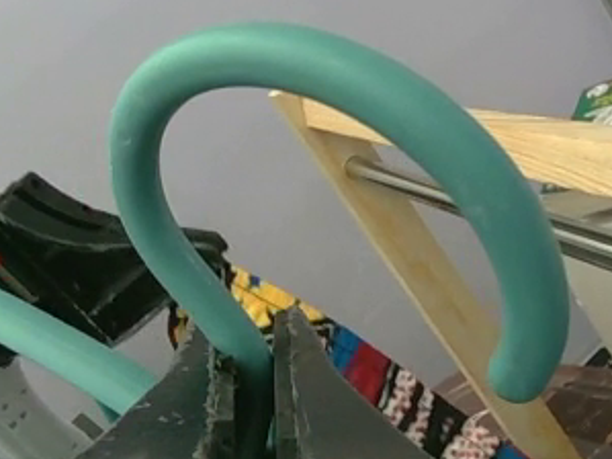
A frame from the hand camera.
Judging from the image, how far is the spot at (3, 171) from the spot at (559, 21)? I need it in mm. 665 mm
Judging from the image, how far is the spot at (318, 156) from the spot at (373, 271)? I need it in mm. 617 mm
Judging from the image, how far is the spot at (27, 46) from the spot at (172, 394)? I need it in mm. 763 mm
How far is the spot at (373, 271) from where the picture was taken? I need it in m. 0.949 m
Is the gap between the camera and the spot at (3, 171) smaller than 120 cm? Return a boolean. True
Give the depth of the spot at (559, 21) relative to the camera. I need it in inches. 38.3 in
